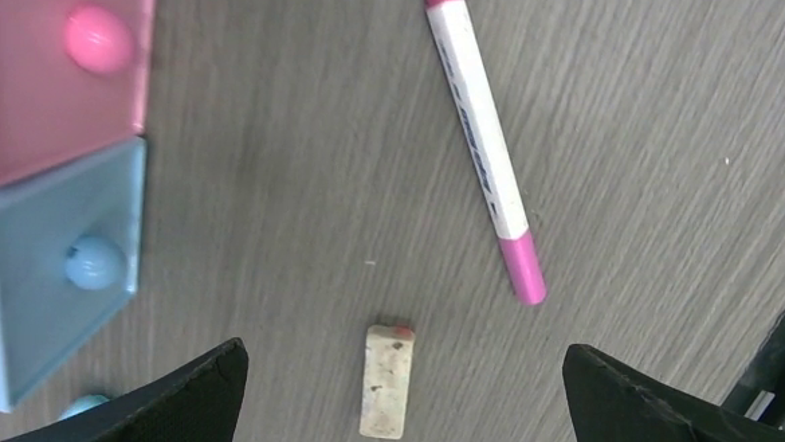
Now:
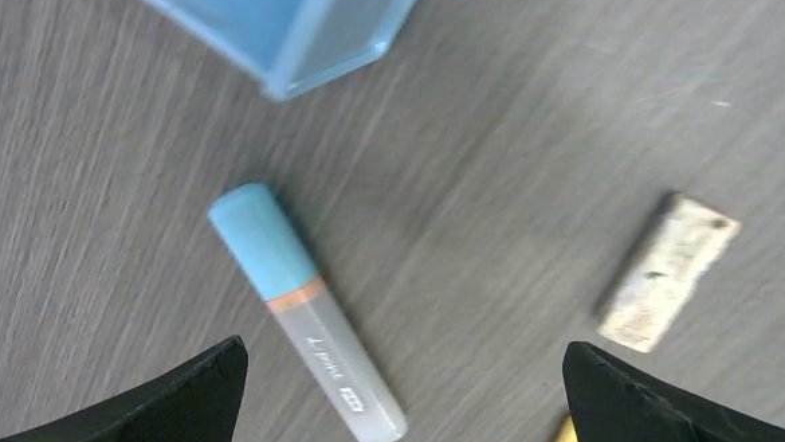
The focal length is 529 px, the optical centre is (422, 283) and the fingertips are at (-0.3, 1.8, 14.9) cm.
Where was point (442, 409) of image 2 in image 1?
out of view
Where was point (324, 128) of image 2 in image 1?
[120, 345]
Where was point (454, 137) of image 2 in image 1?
[208, 327]
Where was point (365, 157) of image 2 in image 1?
[156, 355]
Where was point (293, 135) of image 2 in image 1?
[102, 354]
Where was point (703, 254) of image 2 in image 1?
[399, 367]
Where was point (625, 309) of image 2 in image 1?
[369, 414]
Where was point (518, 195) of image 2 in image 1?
[269, 352]
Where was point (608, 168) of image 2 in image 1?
[319, 320]
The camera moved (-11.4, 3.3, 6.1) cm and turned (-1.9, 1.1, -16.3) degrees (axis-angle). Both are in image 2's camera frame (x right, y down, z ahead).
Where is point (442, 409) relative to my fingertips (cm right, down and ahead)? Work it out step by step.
In image 1: out of view, so can't triangulate
Depth ≈ 22.5 cm
Right of the camera = (x - centre x) · depth / focal length = (442 - 422) · 22.5 / 529 = 0.9 cm
Down from the camera = (y - centre y) · depth / focal length = (409 - 283) · 22.5 / 529 = 5.4 cm
From the fingertips = (right, down, depth) - fingertips = (0.9, 5.4, 22.5) - (-0.3, 1.8, 14.9) = (1.2, 3.6, 7.6) cm
Between the fingers? no
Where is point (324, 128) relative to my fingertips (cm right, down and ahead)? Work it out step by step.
In image 1: (120, 345)
Lens distortion: small
Without the rotation = (120, 345) rotated by (1.9, -1.1, 16.3) degrees = (104, 239)
Disparity in x = 104 - 324 = -220 px
Pixels from centre = 104 - 422 = -318 px
Depth = (focal length · move right - pixels from centre · move ahead) / disparity = (529 · (-11.4) - (-318) · 6.1) / (-220) = (-6030.6 - (-1939.8)) / (-220) = -4090.8 / (-220) = 18.6 cm
Right of the camera = (x - centre x) · depth / focal length = (324 - 422) · 18.6 / 529 = -3.4 cm
Down from the camera = (y - centre y) · depth / focal length = (128 - 283) · 18.6 / 529 = -5.4 cm
From the fingertips = (right, down, depth) - fingertips = (-3.4, -5.4, 18.6) - (-0.3, 1.8, 14.9) = (-3.1, -7.2, 3.7) cm
Between the fingers? no
